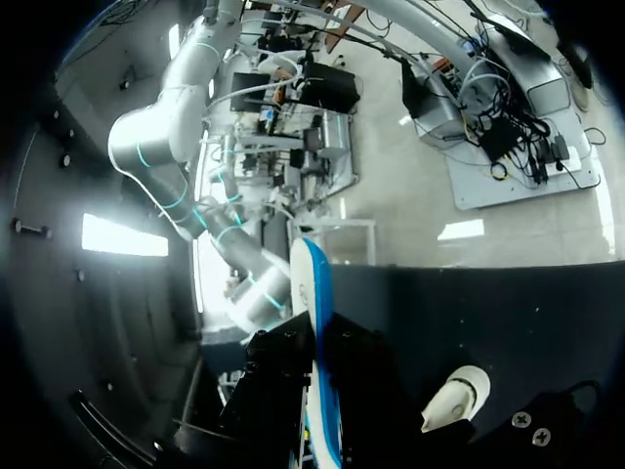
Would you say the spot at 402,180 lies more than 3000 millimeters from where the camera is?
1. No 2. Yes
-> 1
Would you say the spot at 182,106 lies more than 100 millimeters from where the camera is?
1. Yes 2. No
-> 1
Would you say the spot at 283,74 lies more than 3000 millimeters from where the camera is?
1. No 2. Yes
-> 1
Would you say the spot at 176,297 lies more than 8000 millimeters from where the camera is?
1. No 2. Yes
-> 1
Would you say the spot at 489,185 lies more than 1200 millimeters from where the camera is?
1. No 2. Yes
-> 1
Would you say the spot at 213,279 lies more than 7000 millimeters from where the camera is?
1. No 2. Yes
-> 1
